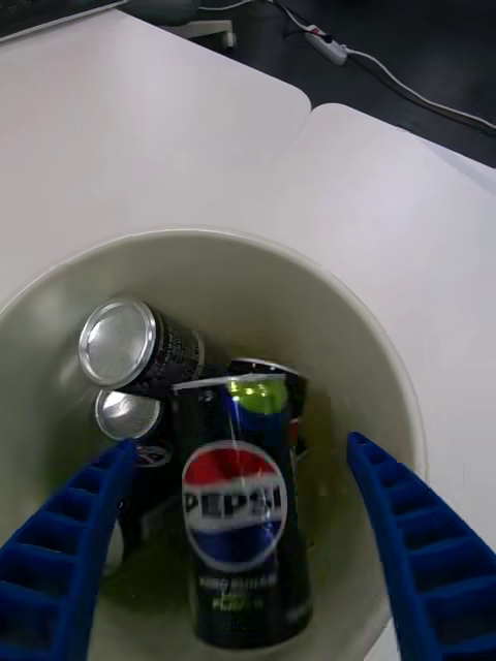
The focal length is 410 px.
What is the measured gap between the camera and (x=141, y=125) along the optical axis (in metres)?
0.527

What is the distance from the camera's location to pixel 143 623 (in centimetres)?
20.0

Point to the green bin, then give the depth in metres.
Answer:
(373, 341), 0.191 metres

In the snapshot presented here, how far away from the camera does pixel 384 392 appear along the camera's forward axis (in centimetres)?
19.5

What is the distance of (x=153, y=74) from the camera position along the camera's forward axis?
0.562 m

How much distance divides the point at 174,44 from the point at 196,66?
0.056 m

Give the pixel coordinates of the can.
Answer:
(241, 511)

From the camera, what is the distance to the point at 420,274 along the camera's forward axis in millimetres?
472

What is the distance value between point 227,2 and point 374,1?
2.448 ft

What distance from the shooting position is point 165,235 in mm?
204

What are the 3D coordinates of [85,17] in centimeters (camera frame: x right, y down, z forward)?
(-24.0, -47.0, 59.9)

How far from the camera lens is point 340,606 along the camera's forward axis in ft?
0.570

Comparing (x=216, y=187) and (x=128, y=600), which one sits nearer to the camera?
(x=128, y=600)

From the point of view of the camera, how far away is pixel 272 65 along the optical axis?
187.4 centimetres

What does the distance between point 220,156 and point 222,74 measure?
15.1 cm

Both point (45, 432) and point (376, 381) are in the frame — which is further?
point (45, 432)

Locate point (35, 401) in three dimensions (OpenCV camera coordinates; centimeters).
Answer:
(-11.9, 3.9, 22.7)

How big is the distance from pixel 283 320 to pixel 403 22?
2.444 metres

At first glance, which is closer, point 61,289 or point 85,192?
point 61,289
